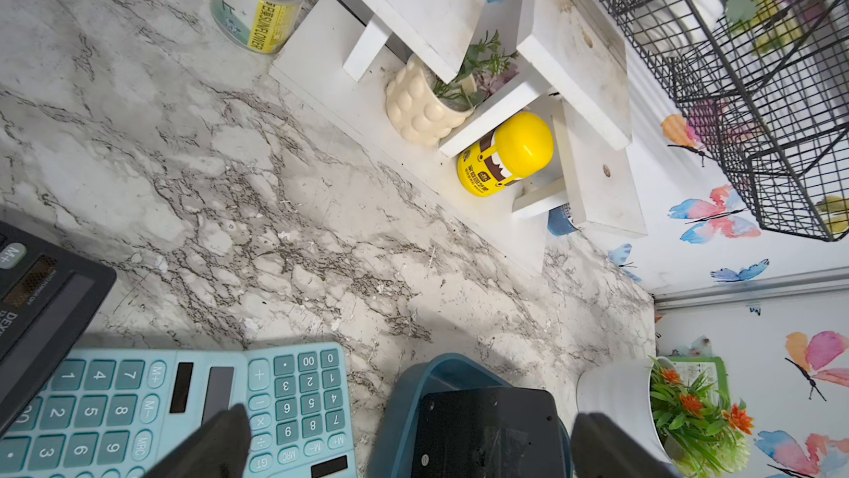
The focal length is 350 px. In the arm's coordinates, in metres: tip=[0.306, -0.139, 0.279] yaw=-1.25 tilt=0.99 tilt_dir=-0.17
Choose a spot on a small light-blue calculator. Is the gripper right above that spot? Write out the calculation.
Small light-blue calculator: at (120, 404)
Going straight down, the gripper lands at: (233, 392)
Offset right in the image ≈ -0.069 m
Offset up in the image ≈ -0.005 m
Image right, in the arm's axes = (cos(yaw), sin(yaw)) = (cos(-1.25), sin(-1.25)) = (0.315, -0.949)
Image up, in the arm's axes = (-sin(yaw), cos(yaw)) = (0.949, 0.315)
Move = offset right × image right + offset up × image up = -0.069 × (0.315, -0.949) + (-0.005) × (0.949, 0.315) = (-0.026, 0.064) m
Goal = tip + move = (0.306, -0.139) + (-0.026, 0.064) = (0.280, -0.075) m
Distance to move = √((-0.026)² + 0.064²) = 0.069 m
Lined up (within 0.02 m)? 0.069 ≥ 0.02, so no
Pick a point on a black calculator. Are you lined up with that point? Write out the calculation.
Black calculator: at (2, 298)
Going straight down, the gripper lands at: (233, 392)
Offset right in the image ≈ -0.143 m
Offset up in the image ≈ 0.056 m
Image right, in the arm's axes = (cos(yaw), sin(yaw)) = (cos(-1.25), sin(-1.25)) = (0.315, -0.949)
Image up, in the arm's axes = (-sin(yaw), cos(yaw)) = (0.949, 0.315)
Move = offset right × image right + offset up × image up = -0.143 × (0.315, -0.949) + 0.056 × (0.949, 0.315) = (0.008, 0.153) m
Goal = tip + move = (0.306, -0.139) + (0.008, 0.153) = (0.314, 0.014) m
Distance to move = √(0.008² + 0.153²) = 0.153 m
Lined up (within 0.02 m)? 0.153 ≥ 0.02, so no
